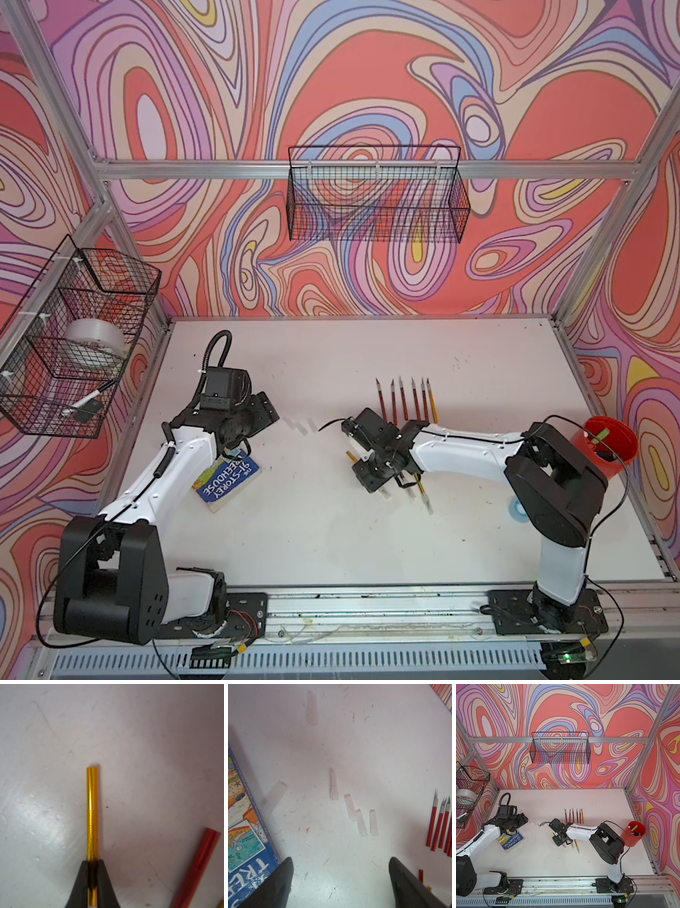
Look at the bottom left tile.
Camera frame vertical offset sign from the tool axis for the yellow carving knife at pixel <92, 810> = up
lateral correction for the red knife at pixel <196, 868> = right
